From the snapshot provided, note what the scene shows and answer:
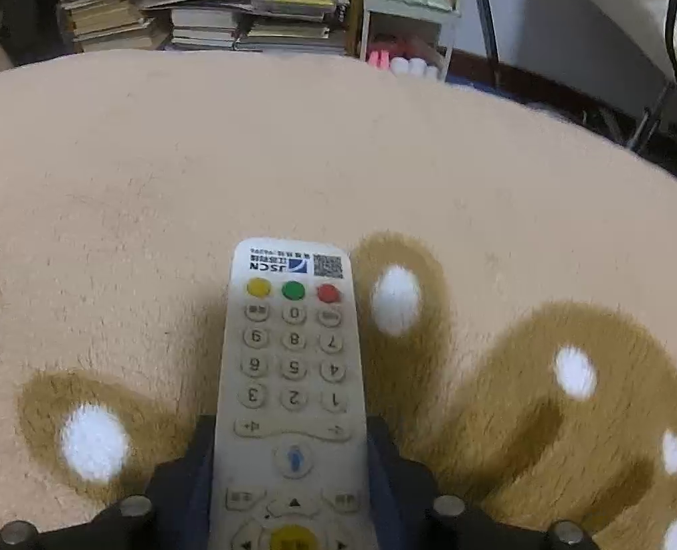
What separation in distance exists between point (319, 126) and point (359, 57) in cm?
74.5

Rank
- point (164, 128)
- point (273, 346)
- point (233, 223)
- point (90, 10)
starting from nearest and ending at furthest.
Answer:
point (273, 346)
point (233, 223)
point (164, 128)
point (90, 10)

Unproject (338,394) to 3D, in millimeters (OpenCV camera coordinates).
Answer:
(0, 34, 113)

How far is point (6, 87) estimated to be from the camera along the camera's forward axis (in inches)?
9.49

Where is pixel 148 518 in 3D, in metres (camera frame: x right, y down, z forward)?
(-0.036, 0.047, 0.064)

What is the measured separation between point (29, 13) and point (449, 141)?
114.0 cm

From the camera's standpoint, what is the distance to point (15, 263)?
0.145 metres

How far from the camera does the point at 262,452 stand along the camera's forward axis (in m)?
0.098

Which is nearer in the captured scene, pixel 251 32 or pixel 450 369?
pixel 450 369

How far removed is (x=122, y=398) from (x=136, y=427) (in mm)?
12

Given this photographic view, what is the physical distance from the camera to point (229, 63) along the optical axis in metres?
0.252

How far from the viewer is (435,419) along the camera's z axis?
5.15 inches

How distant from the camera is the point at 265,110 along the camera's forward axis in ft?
0.707

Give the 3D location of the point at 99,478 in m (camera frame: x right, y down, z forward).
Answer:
(-0.078, 0.066, 0.107)

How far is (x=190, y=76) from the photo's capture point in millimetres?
239

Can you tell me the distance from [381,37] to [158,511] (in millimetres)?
1042

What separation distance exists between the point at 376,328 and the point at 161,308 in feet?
0.261

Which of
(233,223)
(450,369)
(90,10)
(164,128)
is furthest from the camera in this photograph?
(90,10)

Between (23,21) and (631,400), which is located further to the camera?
(23,21)

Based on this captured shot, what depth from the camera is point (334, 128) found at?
0.210 meters

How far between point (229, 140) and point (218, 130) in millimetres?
11

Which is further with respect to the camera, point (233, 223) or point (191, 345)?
point (233, 223)

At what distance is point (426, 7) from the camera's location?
0.678 m
